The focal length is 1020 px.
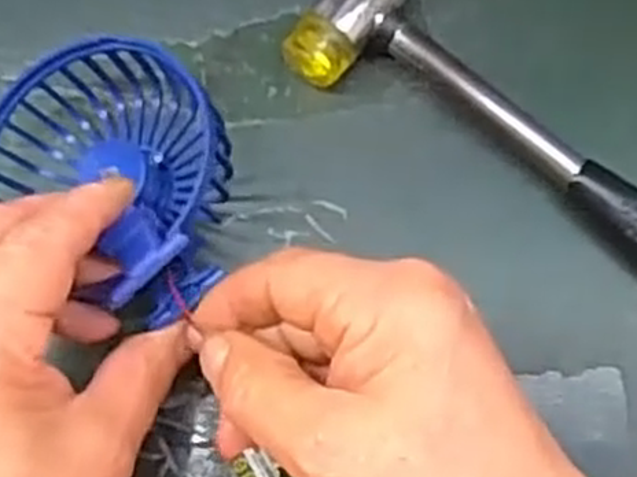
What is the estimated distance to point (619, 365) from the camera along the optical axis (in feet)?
1.189

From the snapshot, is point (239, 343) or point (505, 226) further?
point (505, 226)

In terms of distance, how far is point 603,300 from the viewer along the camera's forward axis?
0.367 meters

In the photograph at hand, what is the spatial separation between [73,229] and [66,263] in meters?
0.012

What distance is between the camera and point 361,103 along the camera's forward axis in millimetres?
382

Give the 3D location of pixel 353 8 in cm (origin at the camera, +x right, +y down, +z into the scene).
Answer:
(1.3, -8.2, 36.4)

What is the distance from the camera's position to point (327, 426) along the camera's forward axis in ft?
0.874

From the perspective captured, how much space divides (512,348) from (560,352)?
0.056 feet

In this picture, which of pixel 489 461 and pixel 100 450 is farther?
pixel 100 450

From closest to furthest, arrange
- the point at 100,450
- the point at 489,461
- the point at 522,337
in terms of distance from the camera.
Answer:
the point at 489,461 → the point at 100,450 → the point at 522,337

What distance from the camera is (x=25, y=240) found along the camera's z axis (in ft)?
0.940

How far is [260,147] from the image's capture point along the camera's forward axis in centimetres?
38.1

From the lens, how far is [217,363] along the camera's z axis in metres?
0.298

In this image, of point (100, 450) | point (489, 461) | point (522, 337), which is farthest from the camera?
point (522, 337)

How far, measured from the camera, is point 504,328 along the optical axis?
1.199 feet

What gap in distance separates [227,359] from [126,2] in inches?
6.47

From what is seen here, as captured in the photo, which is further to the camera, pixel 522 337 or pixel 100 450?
pixel 522 337

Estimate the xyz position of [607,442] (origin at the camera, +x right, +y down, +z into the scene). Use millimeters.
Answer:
(103, 73, 360)

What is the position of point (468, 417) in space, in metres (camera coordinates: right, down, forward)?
(0.038, 0.046, 0.257)

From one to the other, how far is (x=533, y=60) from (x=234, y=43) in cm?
11.3

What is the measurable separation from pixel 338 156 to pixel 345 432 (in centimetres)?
14.0

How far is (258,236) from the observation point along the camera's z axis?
0.373m

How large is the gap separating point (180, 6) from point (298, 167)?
77 millimetres
